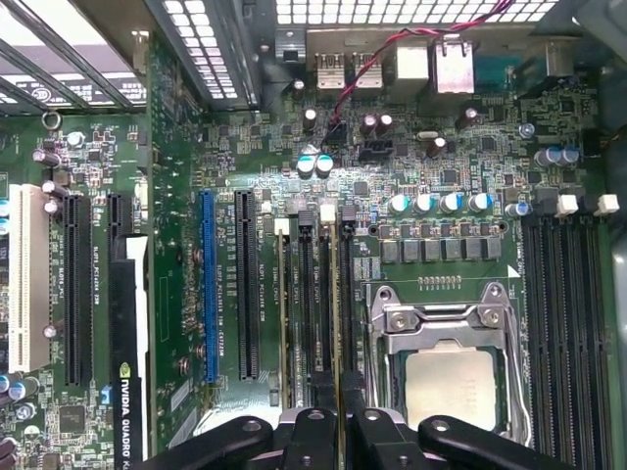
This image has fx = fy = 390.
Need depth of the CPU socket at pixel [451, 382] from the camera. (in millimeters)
185
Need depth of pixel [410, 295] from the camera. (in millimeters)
193
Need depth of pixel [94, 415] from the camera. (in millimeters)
186
